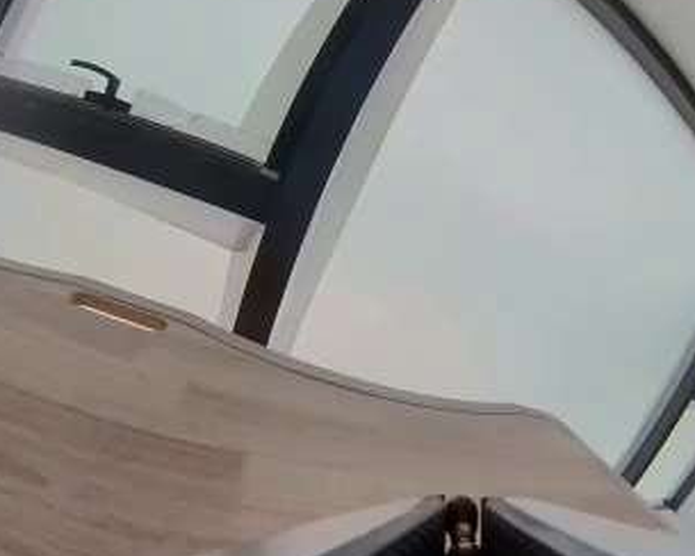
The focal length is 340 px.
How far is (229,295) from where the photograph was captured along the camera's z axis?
76.2cm

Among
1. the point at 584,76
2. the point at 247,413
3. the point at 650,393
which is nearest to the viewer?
the point at 247,413

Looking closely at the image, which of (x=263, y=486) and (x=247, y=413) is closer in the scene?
(x=263, y=486)

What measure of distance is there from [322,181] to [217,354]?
1.329ft

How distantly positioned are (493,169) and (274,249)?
1.768 ft

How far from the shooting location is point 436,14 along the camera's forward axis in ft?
2.289

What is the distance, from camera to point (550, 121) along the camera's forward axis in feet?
2.508

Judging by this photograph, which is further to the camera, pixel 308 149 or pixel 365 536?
pixel 308 149

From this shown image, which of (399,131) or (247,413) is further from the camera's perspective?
(399,131)

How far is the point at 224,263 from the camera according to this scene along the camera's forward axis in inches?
30.30

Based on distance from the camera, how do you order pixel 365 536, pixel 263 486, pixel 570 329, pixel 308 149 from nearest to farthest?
pixel 365 536, pixel 263 486, pixel 308 149, pixel 570 329

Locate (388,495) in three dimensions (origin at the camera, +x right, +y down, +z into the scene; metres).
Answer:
(0.024, 0.171, 0.241)

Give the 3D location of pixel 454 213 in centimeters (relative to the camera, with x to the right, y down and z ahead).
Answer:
(25.0, -16.2, 80.4)

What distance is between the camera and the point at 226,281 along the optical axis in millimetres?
776

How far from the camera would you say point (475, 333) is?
34.56 inches

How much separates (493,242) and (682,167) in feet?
2.634

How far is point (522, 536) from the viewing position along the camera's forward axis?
59mm

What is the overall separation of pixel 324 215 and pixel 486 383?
0.650m

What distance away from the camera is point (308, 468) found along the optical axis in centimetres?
25.0

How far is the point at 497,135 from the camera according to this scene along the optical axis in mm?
768

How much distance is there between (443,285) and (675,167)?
92.9 cm

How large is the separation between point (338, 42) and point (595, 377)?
123.7 centimetres

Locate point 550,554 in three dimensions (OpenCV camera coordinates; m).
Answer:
(0.039, 0.058, 0.049)
